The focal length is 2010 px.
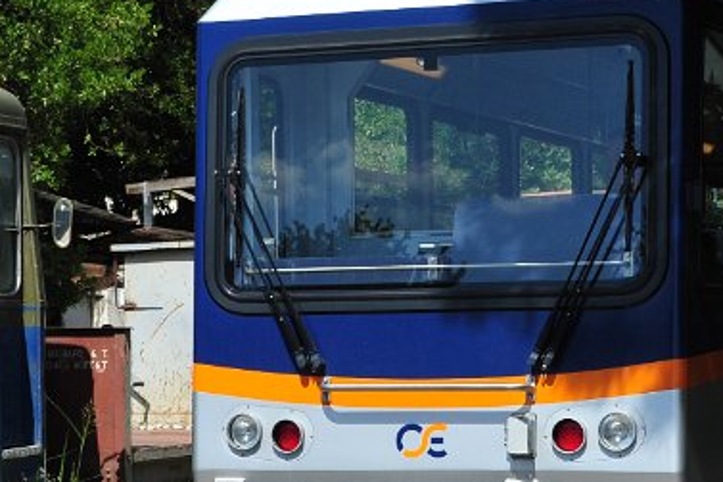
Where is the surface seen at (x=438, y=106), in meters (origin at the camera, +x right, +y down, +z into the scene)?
(0.31, -0.54, 8.15)

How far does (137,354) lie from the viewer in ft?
53.0

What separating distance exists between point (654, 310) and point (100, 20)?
13.5 m

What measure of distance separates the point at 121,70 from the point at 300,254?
1315 cm

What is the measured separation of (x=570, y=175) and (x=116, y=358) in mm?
5239

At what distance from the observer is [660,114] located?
789 cm

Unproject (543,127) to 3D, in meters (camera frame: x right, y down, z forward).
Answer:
(0.73, -0.45, 8.02)

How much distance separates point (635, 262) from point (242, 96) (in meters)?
1.83

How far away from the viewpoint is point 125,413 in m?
12.5

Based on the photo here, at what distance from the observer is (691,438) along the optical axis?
307 inches

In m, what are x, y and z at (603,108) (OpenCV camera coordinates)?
(0.96, -0.52, 7.99)

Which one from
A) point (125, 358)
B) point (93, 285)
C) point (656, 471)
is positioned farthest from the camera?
point (93, 285)

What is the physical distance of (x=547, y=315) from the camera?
25.8 ft

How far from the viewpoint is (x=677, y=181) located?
25.8 feet

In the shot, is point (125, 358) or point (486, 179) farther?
point (125, 358)

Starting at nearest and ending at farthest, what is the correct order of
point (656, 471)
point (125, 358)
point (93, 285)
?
point (656, 471) → point (125, 358) → point (93, 285)

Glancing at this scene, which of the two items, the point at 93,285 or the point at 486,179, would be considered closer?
the point at 486,179

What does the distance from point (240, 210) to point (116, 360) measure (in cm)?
435

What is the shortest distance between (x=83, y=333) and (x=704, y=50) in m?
5.84

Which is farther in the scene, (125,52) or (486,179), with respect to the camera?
(125,52)

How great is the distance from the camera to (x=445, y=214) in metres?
8.16

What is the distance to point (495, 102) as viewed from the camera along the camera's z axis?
8.09 meters

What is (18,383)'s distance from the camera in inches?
462
